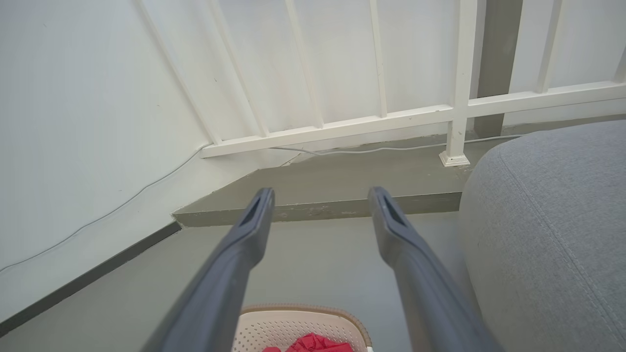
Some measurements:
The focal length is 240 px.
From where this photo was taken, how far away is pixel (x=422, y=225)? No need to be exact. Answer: 64 cm
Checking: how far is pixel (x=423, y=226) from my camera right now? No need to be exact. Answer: 64 cm
